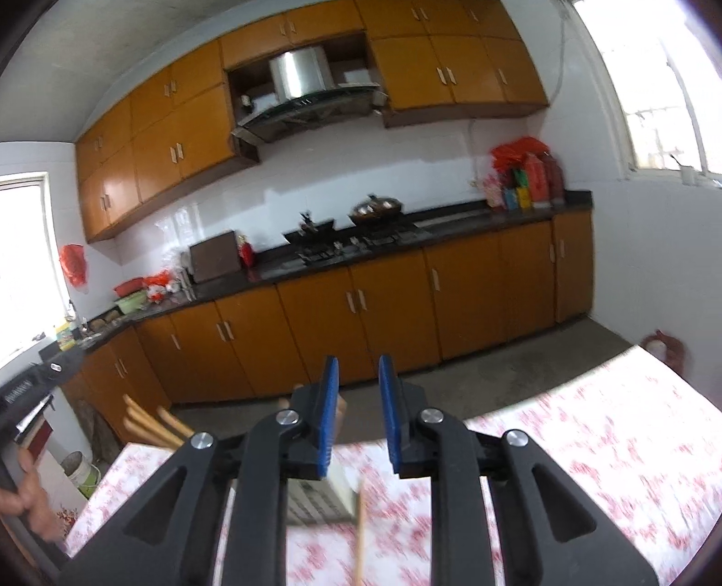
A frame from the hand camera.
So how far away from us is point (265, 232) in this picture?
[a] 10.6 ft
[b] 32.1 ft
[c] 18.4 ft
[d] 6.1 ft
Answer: [d] 6.1 ft
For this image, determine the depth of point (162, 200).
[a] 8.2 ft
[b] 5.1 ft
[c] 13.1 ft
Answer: [b] 5.1 ft
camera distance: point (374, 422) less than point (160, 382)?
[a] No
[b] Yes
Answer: [b] Yes
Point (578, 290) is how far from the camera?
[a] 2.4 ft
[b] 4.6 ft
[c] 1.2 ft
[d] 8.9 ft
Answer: [b] 4.6 ft
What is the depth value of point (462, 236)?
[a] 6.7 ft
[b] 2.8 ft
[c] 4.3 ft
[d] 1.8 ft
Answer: [c] 4.3 ft
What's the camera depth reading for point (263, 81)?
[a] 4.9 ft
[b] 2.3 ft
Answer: [a] 4.9 ft
